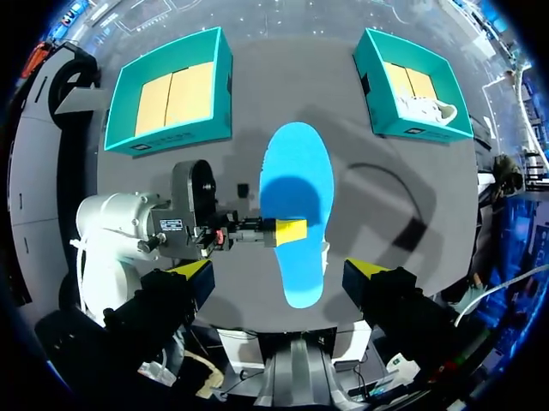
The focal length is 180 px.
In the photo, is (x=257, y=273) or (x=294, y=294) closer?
(x=294, y=294)

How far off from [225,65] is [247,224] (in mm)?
429

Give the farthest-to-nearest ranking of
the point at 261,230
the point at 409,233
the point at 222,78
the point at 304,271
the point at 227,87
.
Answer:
the point at 409,233 > the point at 227,87 > the point at 222,78 > the point at 304,271 > the point at 261,230

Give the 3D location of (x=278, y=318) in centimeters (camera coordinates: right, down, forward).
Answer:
(-0.1, 38.0, 48.0)

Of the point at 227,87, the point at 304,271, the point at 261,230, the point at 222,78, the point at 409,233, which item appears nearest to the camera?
the point at 261,230

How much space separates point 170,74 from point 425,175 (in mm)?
917

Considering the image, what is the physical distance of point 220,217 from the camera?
201mm

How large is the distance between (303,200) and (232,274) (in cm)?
38.3

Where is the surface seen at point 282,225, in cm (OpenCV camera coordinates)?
(0.4, 2.9, 18.7)

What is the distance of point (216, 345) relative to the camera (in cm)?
122.4

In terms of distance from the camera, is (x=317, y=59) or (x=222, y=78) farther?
(x=317, y=59)

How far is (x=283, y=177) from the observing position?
0.671 ft

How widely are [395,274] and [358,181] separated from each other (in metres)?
0.417

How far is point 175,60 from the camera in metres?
0.382

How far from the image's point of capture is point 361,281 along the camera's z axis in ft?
0.295

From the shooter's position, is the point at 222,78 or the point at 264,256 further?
the point at 264,256

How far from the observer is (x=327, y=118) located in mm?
448

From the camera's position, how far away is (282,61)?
17.29 inches

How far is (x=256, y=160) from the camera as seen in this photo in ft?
1.507

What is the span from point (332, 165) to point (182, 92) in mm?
503

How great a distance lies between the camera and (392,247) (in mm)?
461

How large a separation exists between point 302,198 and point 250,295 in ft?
1.359

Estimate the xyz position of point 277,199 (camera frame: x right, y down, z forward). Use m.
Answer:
(-0.001, 0.003, 0.205)
